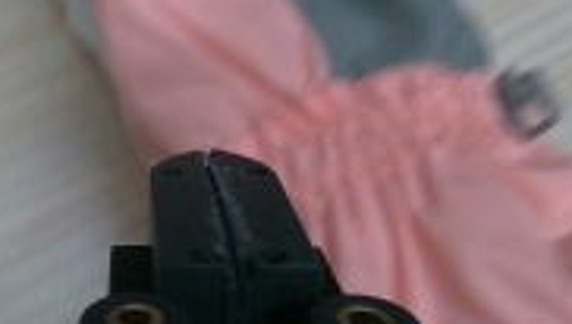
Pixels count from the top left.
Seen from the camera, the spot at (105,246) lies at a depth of 147 millimetres.
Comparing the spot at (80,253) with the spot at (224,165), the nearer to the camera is the spot at (224,165).
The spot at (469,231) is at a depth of 132 millimetres.
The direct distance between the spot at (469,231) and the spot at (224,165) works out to 50 millimetres.
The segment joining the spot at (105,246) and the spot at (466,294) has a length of 73 millimetres.
